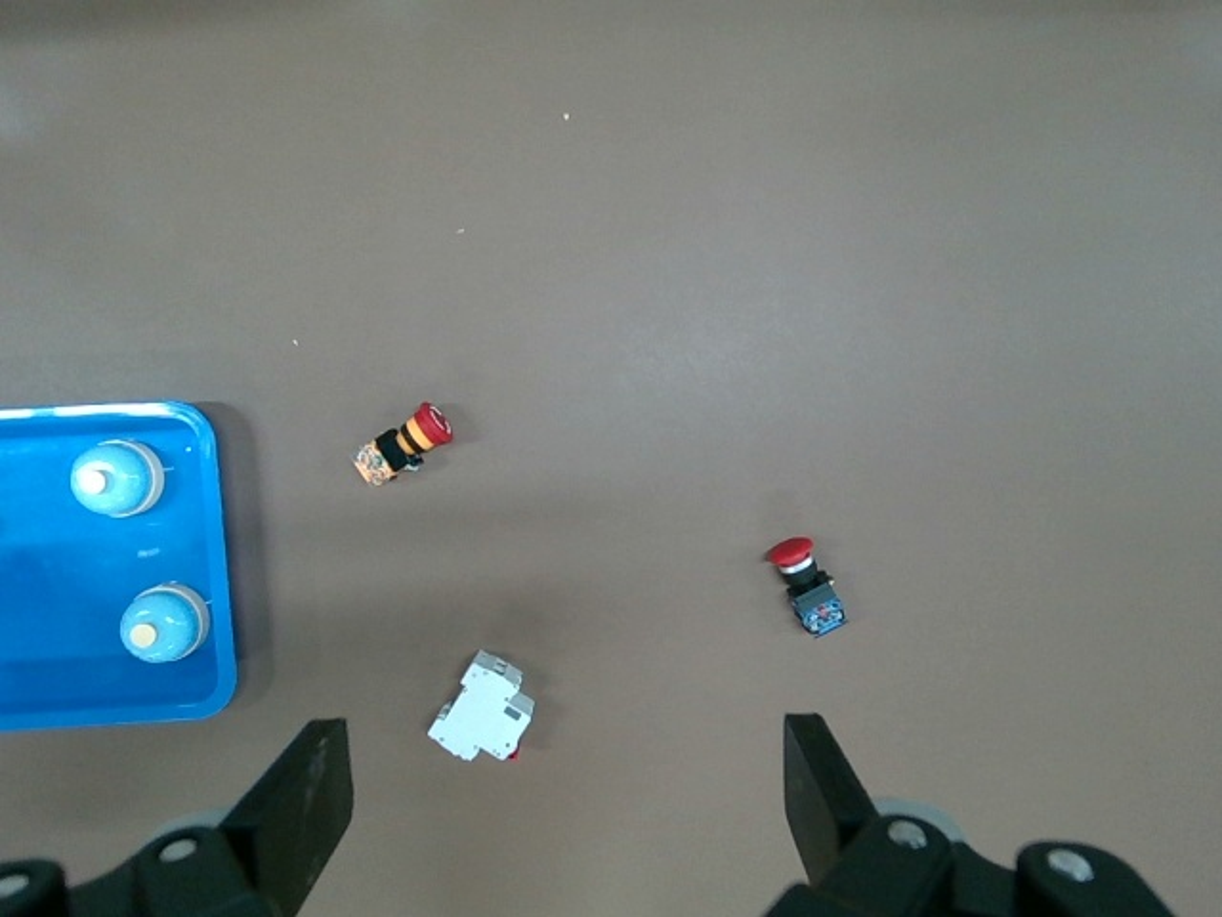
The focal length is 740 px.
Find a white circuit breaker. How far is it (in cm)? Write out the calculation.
Location: (489, 715)
Opposite edges: (461, 757), (518, 668)
Apparent span = sqrt((518 - 461)^2 + (757 - 668)^2) = 106 px
Actual span ≈ 8.4 cm
Depth = focal length * actual span / apparent span = 740 * 8.4 / 106 = 58.6 cm
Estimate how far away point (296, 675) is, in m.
0.638
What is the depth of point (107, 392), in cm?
61.9
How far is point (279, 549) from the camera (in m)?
0.630
